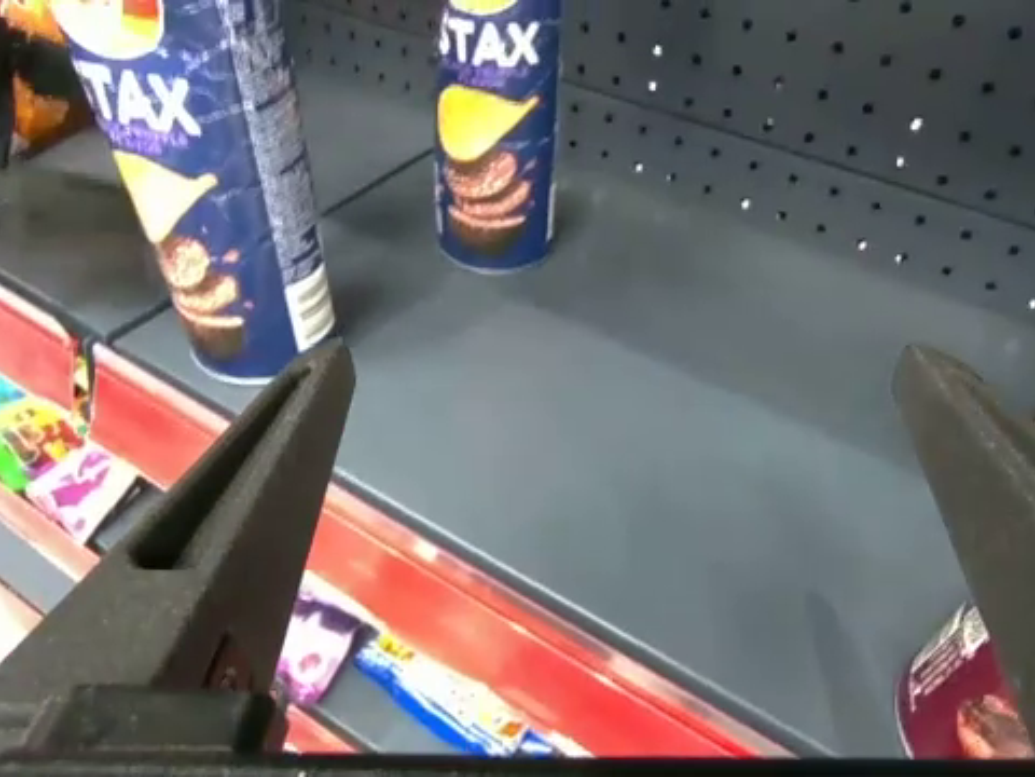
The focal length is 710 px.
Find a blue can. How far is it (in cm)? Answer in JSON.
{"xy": [499, 33], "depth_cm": 29.8}
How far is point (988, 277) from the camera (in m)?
0.398
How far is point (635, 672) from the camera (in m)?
0.232
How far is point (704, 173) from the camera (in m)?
0.447
